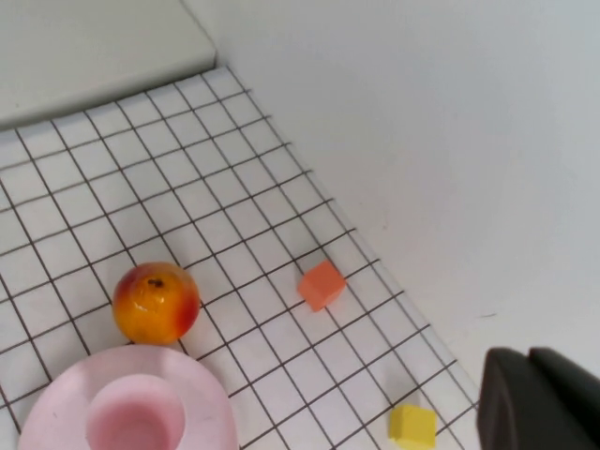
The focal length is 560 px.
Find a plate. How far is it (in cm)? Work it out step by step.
Pixel: (202, 398)
Edge pixels: (40, 397), (227, 397)
Size in pixels = 227 − 40 = 187 px
Actual size ≈ 17.2 cm
Depth = focal length × actual size ÷ size in pixels = 560 × 17.2 ÷ 187 = 51.5 cm
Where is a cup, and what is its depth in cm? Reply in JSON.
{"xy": [132, 422], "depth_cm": 51.9}
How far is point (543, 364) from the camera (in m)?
0.10
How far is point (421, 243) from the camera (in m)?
0.61
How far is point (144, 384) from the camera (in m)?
0.51
